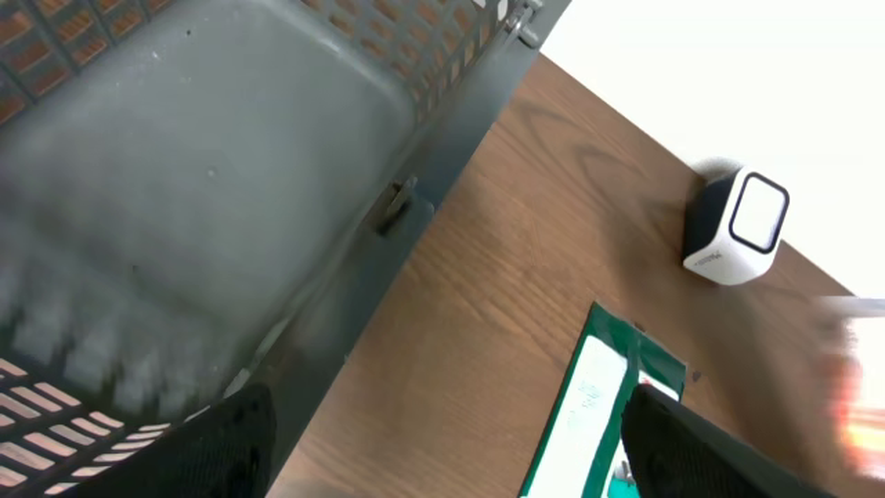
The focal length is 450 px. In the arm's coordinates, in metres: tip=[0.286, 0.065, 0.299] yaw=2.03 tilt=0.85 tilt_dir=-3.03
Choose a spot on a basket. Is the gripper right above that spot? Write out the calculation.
Basket: at (213, 122)
Where the gripper would land: (309, 402)
Offset right in the picture ≈ -0.103 m
Offset up in the picture ≈ 0.226 m
Picture right, in the arm's axes = (cos(yaw), sin(yaw)) = (cos(2.03), sin(2.03)) = (-0.443, 0.896)
Picture up, in the arm's axes = (-sin(yaw), cos(yaw)) = (-0.896, -0.443)
Move = offset right × picture right + offset up × picture up = -0.103 × (-0.443, 0.896) + 0.226 × (-0.896, -0.443) = (-0.157, -0.192) m
New position = tip + move = (0.286, 0.065) + (-0.157, -0.192) = (0.129, -0.127) m
Length of the move = √((-0.157)² + (-0.192)²) = 0.248 m
Lined up (within 0.02 m)? 0.248 ≥ 0.02, so no
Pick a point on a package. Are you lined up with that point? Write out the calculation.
Package: at (578, 469)
Where the gripper would land: (309, 402)
Offset right in the picture ≈ 0.252 m
Offset up in the picture ≈ -0.060 m
Picture right, in the arm's axes = (cos(yaw), sin(yaw)) = (cos(2.03), sin(2.03)) = (-0.443, 0.896)
Picture up, in the arm's axes = (-sin(yaw), cos(yaw)) = (-0.896, -0.443)
Move = offset right × picture right + offset up × picture up = 0.252 × (-0.443, 0.896) + (-0.060) × (-0.896, -0.443) = (-0.058, 0.252) m
New position = tip + move = (0.286, 0.065) + (-0.058, 0.252) = (0.228, 0.317) m
Length of the move = √((-0.058)² + 0.252²) = 0.259 m
Lined up (within 0.02 m)? 0.259 ≥ 0.02, so no
